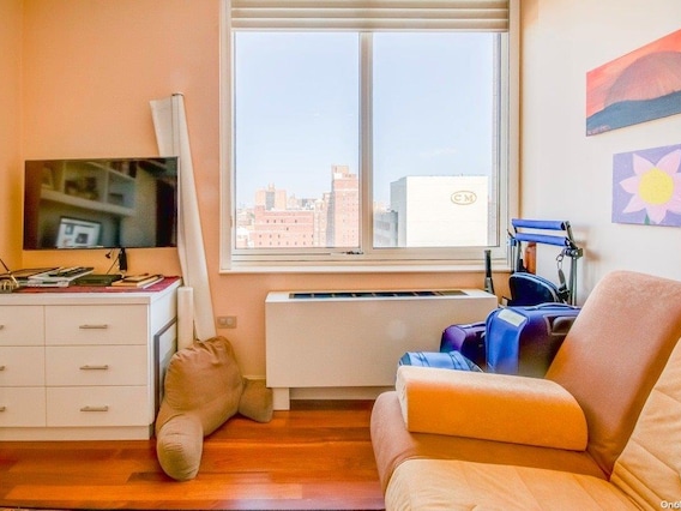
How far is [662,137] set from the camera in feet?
5.86

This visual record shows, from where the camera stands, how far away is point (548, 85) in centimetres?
266

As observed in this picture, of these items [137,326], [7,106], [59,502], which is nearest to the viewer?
[59,502]

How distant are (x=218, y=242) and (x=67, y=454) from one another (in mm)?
1347

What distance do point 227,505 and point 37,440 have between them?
1211 millimetres

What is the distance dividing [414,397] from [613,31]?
1865 millimetres

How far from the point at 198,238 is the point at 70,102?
1.15 m

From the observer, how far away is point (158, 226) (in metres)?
2.71

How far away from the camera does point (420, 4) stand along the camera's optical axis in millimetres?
2974

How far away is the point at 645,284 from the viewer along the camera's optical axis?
1.56m

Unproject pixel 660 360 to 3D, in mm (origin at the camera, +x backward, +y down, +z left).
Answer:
(-1382, 315, -960)

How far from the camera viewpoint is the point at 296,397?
284cm

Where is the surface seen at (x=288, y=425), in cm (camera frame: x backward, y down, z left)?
(-256, 94, 29)

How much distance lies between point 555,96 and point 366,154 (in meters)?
1.16

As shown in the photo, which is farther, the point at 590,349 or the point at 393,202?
the point at 393,202

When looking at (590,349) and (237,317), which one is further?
(237,317)

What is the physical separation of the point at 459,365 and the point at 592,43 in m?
1.68

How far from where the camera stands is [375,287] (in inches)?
116

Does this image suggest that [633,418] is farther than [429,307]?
No

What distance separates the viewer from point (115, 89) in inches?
112

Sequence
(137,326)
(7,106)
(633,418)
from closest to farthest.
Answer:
(633,418)
(137,326)
(7,106)

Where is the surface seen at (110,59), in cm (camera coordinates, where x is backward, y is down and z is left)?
(-283, -120, 140)

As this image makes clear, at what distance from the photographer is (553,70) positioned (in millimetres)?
2609
